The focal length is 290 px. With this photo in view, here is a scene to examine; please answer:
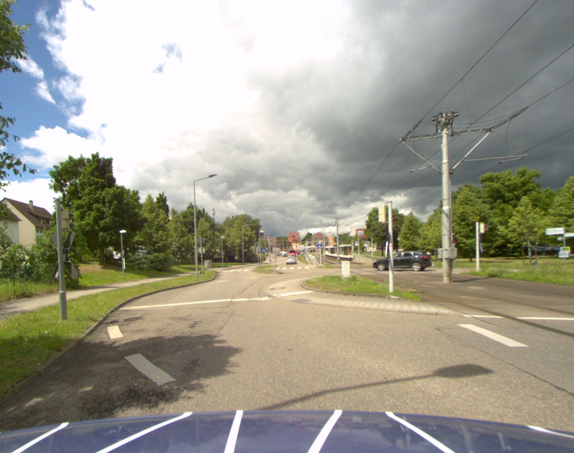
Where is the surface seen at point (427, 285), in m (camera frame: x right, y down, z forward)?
(6.18, 2.77, 14.19)

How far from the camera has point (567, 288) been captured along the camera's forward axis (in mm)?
12600

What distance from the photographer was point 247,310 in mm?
8983

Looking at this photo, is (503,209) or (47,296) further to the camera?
(503,209)

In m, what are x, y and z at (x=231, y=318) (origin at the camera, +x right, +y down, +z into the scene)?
(-1.73, 2.76, 8.38)

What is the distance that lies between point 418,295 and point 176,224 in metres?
35.0

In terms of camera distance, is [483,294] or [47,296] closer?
[483,294]

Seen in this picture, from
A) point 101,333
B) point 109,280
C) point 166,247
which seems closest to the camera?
point 101,333

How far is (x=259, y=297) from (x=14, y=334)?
29.0 ft

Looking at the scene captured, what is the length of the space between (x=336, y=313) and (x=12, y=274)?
61.2 ft

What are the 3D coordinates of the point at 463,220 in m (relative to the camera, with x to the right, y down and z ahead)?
(21.80, -0.44, 41.69)

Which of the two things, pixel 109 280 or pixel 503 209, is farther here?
pixel 503 209

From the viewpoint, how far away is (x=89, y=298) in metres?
11.1

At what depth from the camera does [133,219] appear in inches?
1012

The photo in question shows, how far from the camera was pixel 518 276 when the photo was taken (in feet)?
53.1

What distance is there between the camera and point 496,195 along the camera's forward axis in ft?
173

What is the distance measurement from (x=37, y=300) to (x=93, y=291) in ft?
11.1

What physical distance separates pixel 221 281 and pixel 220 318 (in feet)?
50.1

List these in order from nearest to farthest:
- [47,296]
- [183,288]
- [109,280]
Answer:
[47,296] < [183,288] < [109,280]

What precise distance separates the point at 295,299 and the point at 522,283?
10213 millimetres

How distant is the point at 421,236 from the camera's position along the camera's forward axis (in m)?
58.7

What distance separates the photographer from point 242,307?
9.70m

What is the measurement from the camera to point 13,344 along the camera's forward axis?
4498 mm
